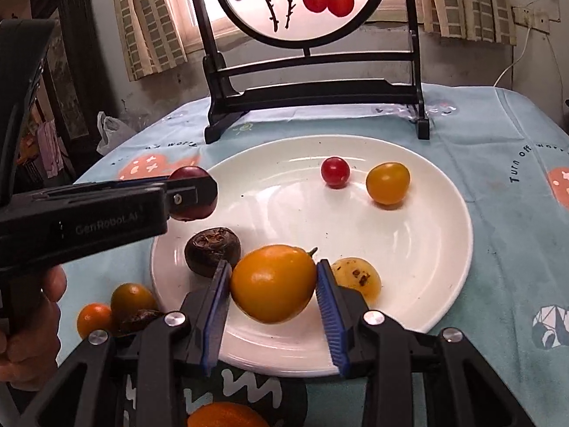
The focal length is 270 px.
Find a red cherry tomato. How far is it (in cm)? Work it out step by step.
Position in the image: (335, 172)
Opposite edges: (335, 156), (335, 189)
Size in the image = 189 - 156 = 33 px
Real size ≈ 3.2 cm
Distance = focal length × real size / size in the image = 270 × 3.2 / 33 = 26.2 cm
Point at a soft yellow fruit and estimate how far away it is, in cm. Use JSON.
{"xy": [272, 283], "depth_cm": 10.5}
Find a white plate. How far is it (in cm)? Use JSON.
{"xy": [432, 299], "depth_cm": 13.1}
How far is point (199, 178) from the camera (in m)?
0.159
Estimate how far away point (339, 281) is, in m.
0.141
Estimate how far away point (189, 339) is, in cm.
7.1
